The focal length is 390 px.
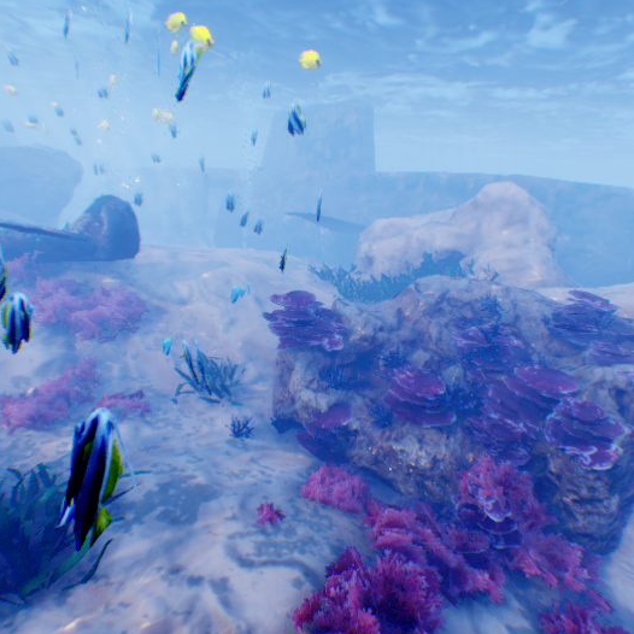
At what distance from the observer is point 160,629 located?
12.1ft

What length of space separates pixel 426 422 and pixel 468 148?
5902 centimetres

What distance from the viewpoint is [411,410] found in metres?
6.92

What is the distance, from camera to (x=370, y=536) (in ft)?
17.6

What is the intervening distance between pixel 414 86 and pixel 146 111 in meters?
38.7

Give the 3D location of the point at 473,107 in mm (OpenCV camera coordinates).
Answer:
(12995, -17399, 31491)

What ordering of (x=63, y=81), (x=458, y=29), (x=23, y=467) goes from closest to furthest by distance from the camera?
(x=23, y=467) → (x=458, y=29) → (x=63, y=81)

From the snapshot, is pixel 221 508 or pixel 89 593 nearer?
pixel 89 593

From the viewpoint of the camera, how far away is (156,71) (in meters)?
30.2

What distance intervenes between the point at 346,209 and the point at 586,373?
63.7 feet

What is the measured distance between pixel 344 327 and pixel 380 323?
3.00ft

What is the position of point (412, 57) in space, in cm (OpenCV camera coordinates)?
(546, -1475, 2153)

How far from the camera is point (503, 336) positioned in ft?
24.3

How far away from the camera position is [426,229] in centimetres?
1512

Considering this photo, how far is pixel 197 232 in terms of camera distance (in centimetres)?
3187

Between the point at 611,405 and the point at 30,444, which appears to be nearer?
the point at 611,405

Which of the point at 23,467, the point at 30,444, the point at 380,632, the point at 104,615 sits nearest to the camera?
the point at 380,632

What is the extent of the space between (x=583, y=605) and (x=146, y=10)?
85.9 feet

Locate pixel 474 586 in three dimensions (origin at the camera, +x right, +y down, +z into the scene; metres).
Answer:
(1.91, 3.26, 4.69)

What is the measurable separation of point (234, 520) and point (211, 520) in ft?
1.01

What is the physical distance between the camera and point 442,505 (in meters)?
6.18

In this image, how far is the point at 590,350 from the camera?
23.9ft

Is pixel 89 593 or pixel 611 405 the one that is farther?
pixel 611 405
